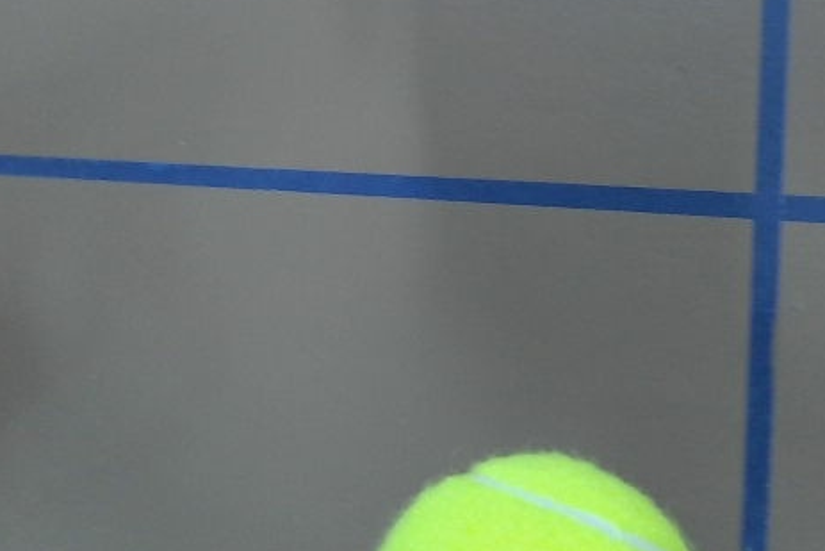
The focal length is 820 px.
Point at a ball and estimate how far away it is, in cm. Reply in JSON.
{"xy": [531, 519], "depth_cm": 14.1}
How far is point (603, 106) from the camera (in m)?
0.33
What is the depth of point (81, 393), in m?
0.40
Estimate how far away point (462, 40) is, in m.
0.35
